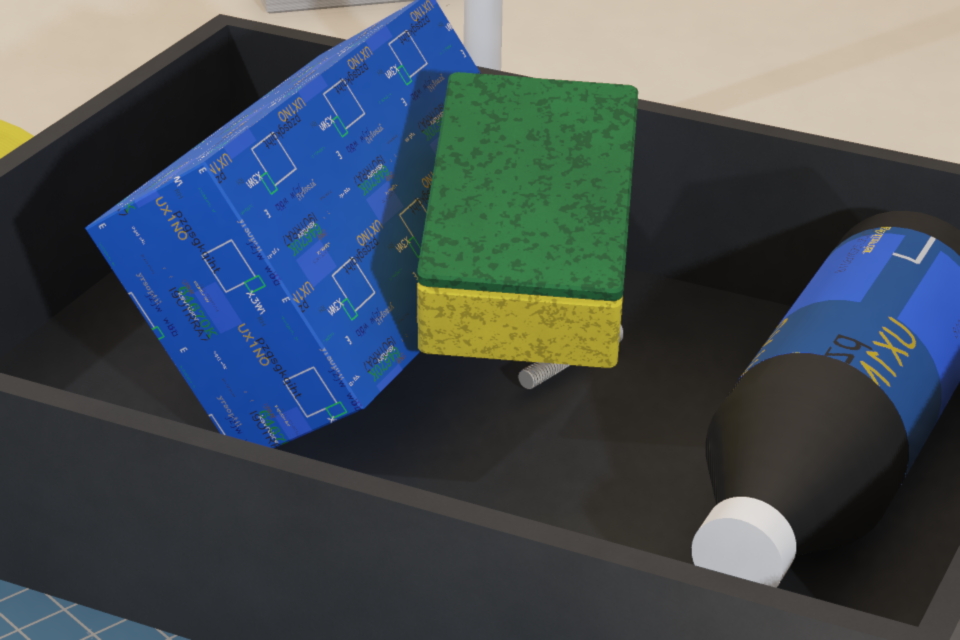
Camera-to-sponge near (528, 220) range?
Approximately 809 millimetres.
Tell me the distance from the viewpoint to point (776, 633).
Point (776, 633) sits about 649 millimetres away.
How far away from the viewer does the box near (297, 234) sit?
I'd estimate 805 millimetres.
